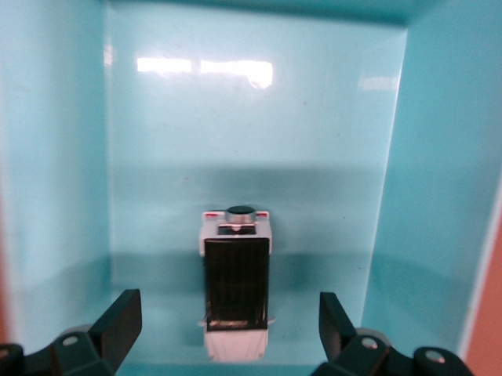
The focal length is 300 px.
Prompt: Point to the jeep, then give the depth in cm.
Response: (236,291), 20.6 centimeters

